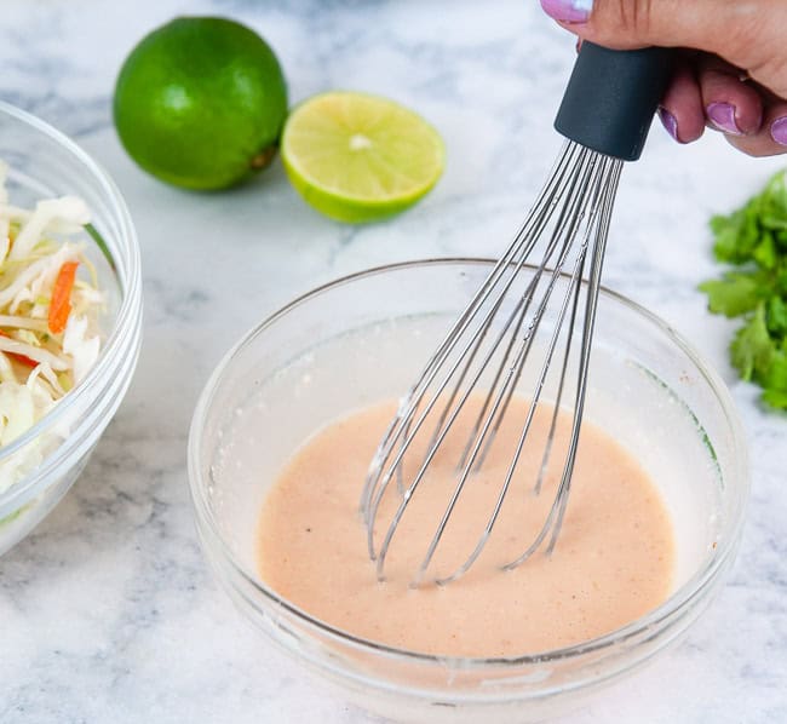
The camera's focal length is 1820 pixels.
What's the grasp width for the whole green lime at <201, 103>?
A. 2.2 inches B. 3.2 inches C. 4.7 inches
A.
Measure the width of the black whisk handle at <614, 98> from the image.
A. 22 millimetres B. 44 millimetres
A.
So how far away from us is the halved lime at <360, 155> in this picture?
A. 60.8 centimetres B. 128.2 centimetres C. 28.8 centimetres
A.
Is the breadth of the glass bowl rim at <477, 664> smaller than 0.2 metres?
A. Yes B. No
A.
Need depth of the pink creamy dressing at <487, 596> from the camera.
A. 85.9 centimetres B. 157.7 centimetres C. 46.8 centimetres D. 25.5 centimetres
C.
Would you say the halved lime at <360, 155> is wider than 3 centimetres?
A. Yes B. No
A.
